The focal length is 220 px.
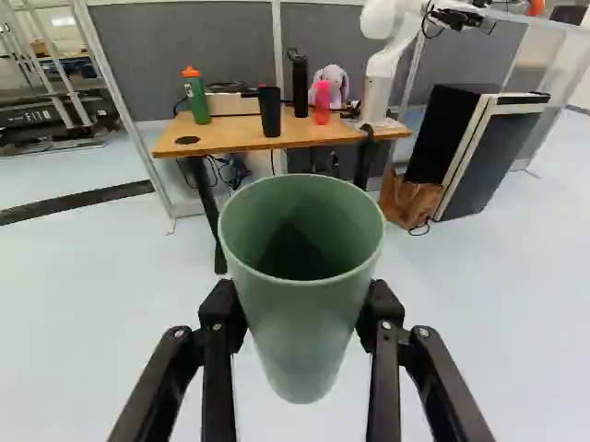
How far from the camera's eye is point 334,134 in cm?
94.7

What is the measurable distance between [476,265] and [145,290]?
6.213 feet

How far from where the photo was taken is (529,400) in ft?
2.666

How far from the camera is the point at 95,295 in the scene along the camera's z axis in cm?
113.3

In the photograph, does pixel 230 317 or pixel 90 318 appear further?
pixel 90 318

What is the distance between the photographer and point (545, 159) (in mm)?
2408

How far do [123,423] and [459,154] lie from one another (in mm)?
1691

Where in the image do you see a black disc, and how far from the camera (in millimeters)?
(186, 140), 905 millimeters

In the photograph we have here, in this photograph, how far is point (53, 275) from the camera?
122.9 centimetres

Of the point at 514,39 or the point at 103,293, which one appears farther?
the point at 514,39

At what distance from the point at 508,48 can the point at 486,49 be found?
19.9 cm

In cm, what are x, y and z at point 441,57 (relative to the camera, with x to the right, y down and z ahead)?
(90.7, -113.3, 140.9)

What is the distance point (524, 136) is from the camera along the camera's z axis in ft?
4.387

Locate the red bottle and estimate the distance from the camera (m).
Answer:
(322,103), 1.007 m

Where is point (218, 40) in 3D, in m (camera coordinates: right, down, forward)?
(-0.429, -0.964, 1.095)

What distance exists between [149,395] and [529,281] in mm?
1791

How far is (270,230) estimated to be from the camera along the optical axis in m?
0.134

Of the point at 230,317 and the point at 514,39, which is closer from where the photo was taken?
the point at 230,317

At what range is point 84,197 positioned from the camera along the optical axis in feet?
6.228
